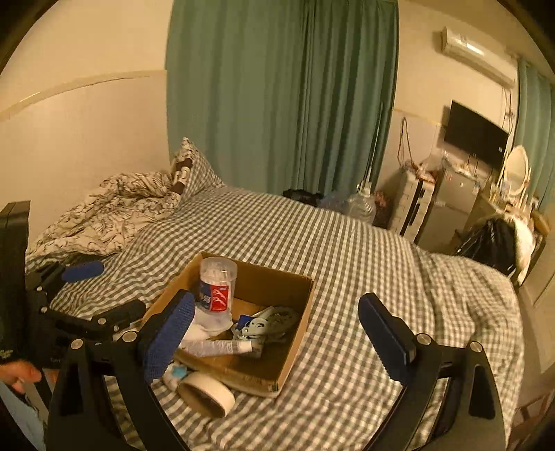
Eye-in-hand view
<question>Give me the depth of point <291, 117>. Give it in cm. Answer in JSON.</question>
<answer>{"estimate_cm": 194.2}</answer>
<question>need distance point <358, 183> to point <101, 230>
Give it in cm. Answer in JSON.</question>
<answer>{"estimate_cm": 224.4}</answer>
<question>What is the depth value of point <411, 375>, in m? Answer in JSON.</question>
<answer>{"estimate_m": 0.054}</answer>
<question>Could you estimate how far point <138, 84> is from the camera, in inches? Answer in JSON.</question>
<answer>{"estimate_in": 20.5}</answer>
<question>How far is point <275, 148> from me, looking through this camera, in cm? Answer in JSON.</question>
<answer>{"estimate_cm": 182.9}</answer>
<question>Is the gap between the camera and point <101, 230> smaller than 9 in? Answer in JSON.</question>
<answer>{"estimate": false}</answer>
